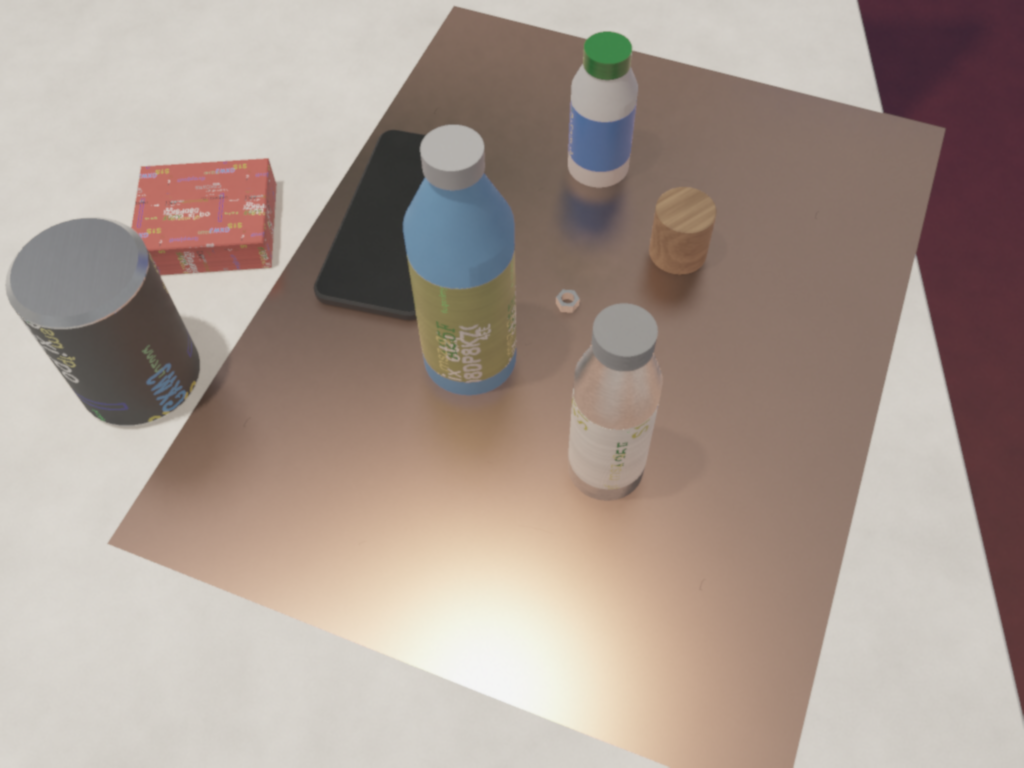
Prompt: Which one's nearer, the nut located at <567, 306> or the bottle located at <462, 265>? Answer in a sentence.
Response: Of the nut located at <567, 306> and the bottle located at <462, 265>, nearest the camera position is the bottle.

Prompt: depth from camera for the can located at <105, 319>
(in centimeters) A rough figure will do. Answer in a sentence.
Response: Seen from the camera, the can located at <105, 319> lies at a depth of 52 centimeters.

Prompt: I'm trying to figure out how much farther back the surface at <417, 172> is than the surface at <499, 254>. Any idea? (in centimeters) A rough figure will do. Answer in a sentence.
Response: The distance from the camera to the surface at <417, 172> exceeds that to the surface at <499, 254> by 19 centimeters.

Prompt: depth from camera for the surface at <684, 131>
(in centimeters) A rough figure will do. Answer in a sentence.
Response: The depth at the surface at <684, 131> is 73 centimeters.

